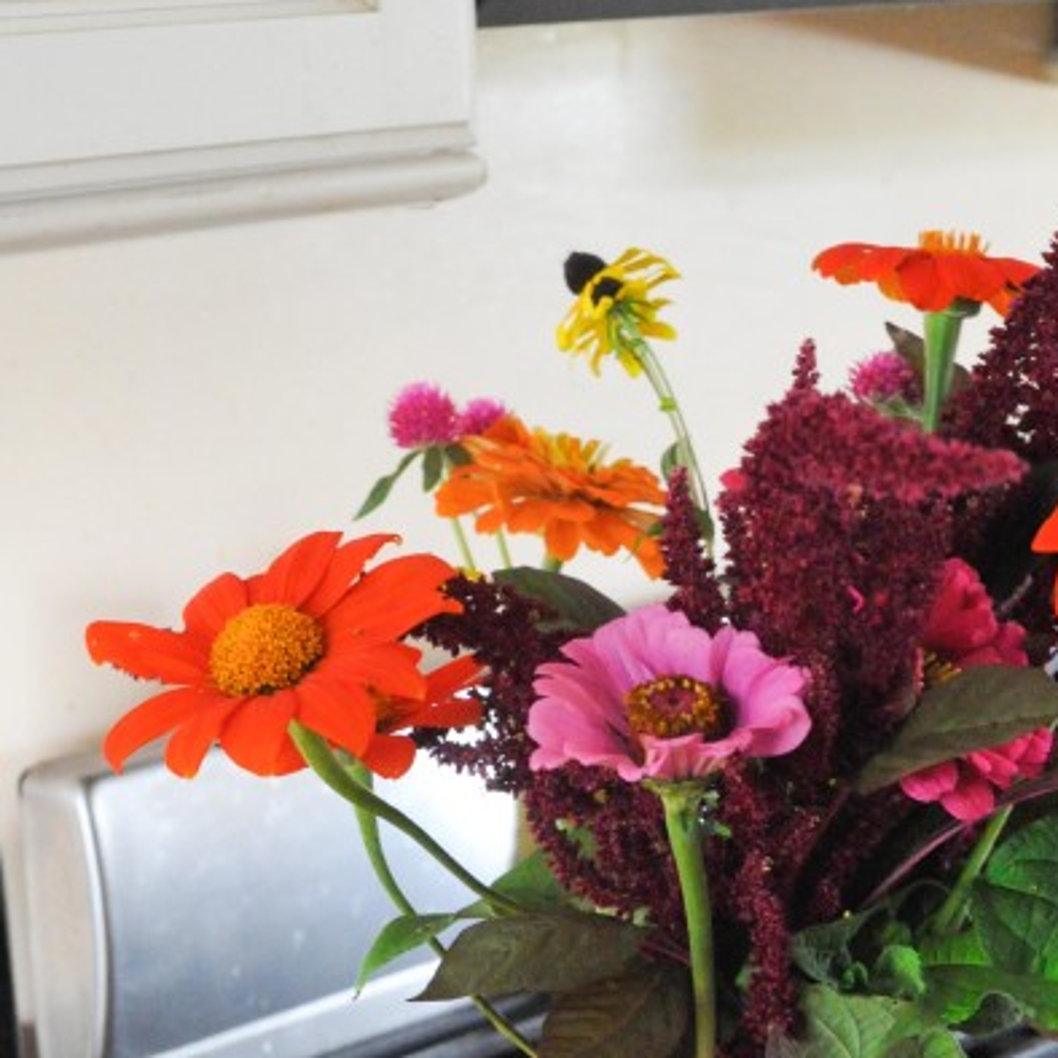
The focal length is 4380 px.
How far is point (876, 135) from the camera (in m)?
2.329
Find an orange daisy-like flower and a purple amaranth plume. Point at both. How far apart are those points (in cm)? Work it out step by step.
Orange daisy-like flower: pixel (283, 659), depth ≈ 130.2 cm
Purple amaranth plume: pixel (844, 554), depth ≈ 129.1 cm
Difference across the image ≈ 16.9 cm
Depth difference = 130.2 − 129.1 = 1.1 cm
Straight-line distance = √(difference across the image² + depth difference²) = √(16.9² + 1.1²) = 16.9 cm
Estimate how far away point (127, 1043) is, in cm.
191.0
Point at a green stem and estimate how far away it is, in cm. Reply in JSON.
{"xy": [396, 892], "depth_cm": 135.6}
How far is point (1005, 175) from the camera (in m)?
2.439
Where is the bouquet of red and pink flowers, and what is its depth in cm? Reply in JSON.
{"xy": [798, 788], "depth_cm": 133.2}
